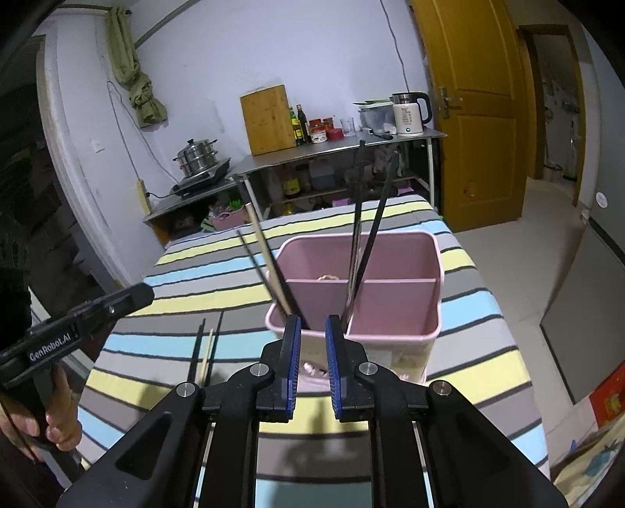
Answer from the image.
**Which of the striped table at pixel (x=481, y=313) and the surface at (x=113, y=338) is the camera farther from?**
The surface at (x=113, y=338).

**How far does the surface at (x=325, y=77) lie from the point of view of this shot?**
120.7 centimeters.

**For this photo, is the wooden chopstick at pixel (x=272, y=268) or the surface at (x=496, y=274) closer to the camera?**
The wooden chopstick at pixel (x=272, y=268).

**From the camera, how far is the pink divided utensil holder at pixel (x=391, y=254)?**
22.7 centimeters.

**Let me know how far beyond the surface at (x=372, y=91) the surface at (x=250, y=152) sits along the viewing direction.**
27.8 centimeters.

